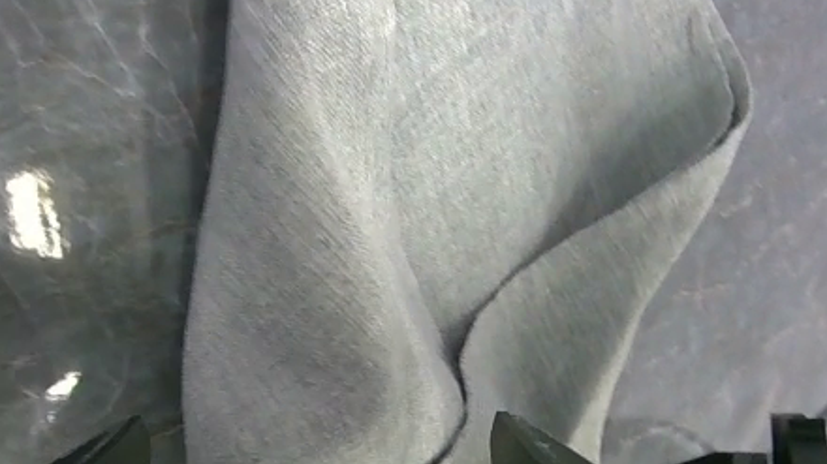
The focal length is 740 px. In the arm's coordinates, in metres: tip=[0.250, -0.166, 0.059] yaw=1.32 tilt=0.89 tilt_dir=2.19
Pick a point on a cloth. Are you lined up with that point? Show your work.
Cloth: pixel (485, 113)
Going straight down, the gripper lands at: (213, 388)
Error right in the image ≈ 0.108 m
Error up in the image ≈ 0.069 m
Image right, in the arm's axes = (cos(yaw), sin(yaw)) = (cos(1.32), sin(1.32)) = (0.248, 0.969)
Image up, in the arm's axes = (-sin(yaw), cos(yaw)) = (-0.969, 0.248)
Move = error right * image right + error up * image up = 0.108 * (0.248, 0.969) + 0.069 * (-0.969, 0.248) = (-0.040, 0.122) m
Target = tip + move = (0.250, -0.166) + (-0.040, 0.122) = (0.210, -0.044) m
Length of the move = sqrt((-0.040)^2 + 0.122^2) = 0.128 m
Lined up (within 0.02 m)? 0.128 >= 0.02, so no
